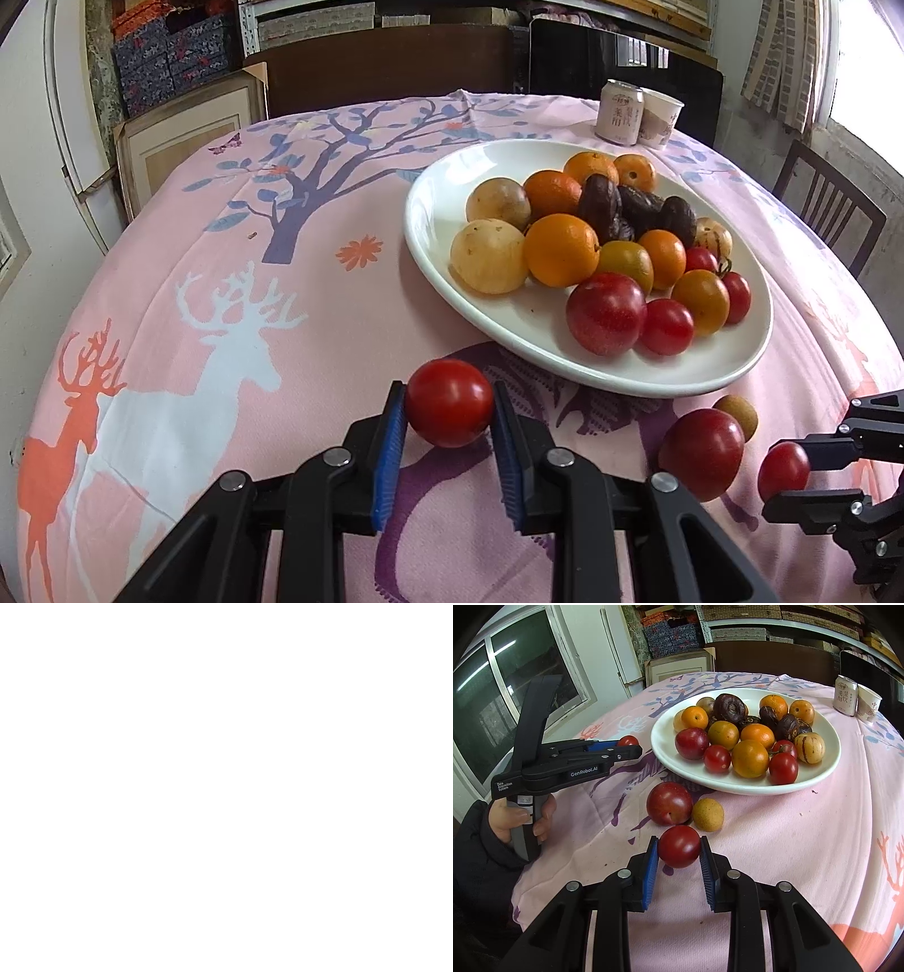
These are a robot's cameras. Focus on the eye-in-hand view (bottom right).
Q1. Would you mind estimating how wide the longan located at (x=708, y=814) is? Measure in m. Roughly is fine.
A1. About 0.03 metres.

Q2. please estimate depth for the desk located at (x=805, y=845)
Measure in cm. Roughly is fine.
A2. About 11 centimetres.

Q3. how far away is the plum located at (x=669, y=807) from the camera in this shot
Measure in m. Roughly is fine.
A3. About 0.14 metres.

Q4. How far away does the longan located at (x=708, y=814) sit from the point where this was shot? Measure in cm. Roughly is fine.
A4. About 14 centimetres.

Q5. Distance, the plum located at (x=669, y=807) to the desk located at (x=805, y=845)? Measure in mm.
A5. About 122 millimetres.

